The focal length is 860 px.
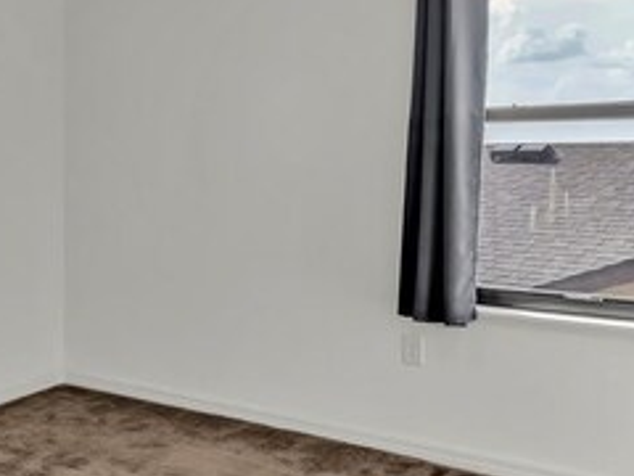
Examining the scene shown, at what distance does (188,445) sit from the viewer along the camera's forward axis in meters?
3.72

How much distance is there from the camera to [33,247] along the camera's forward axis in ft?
14.3

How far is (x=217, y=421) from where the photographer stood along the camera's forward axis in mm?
4062

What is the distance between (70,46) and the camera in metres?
4.43

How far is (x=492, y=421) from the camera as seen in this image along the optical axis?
3.57 meters

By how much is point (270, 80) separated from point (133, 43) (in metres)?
0.84

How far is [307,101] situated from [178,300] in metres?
1.19

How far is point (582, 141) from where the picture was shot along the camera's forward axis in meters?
3.40

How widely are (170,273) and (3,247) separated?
33.4 inches

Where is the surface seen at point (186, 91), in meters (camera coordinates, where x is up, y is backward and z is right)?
(0.72, -4.13, -0.64)

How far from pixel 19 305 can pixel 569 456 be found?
8.50 feet

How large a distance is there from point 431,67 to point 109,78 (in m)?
1.78

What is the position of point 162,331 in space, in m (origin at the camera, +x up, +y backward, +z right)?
(-0.47, -4.31, -0.78)

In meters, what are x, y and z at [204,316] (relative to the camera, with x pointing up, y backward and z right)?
(-0.37, -4.19, -0.55)

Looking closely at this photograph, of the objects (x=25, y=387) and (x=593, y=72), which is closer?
(x=593, y=72)

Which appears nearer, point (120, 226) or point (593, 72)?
point (593, 72)

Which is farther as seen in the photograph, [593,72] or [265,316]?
[265,316]

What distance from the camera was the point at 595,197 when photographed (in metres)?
3.40

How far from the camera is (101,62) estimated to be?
435cm

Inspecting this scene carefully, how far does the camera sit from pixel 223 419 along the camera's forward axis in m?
4.10

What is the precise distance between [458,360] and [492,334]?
181mm
